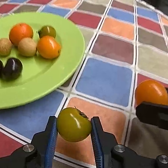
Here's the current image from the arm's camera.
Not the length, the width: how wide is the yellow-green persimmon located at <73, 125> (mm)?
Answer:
30 mm
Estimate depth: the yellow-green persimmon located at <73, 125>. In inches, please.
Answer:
4.3 in
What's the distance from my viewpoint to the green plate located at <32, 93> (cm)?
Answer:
15.4 cm
